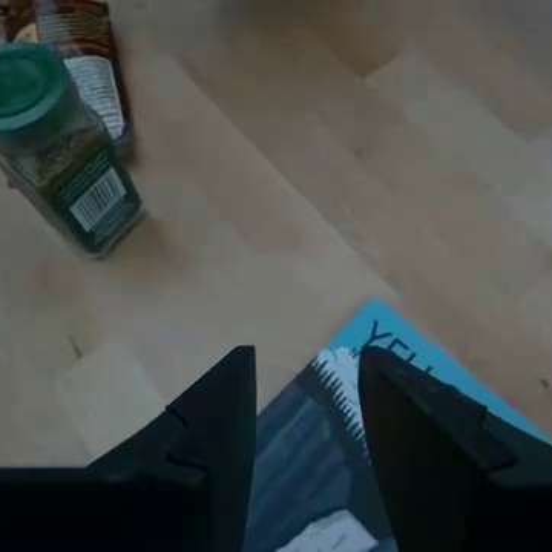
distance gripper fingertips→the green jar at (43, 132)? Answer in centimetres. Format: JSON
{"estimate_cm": 15.0}
